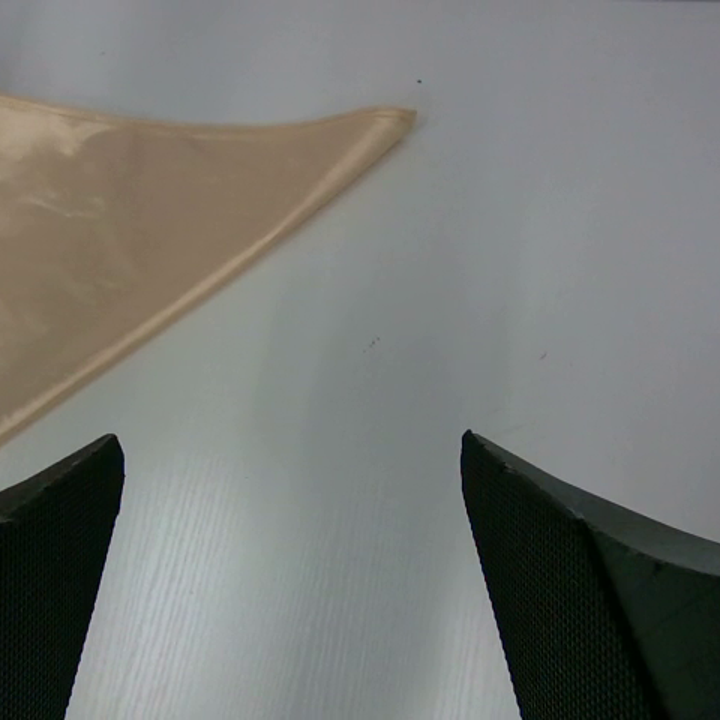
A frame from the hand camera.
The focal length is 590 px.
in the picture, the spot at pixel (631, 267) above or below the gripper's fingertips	above
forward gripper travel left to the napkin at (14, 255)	278 mm
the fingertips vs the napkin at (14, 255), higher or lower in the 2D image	lower
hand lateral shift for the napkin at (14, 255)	216 mm left
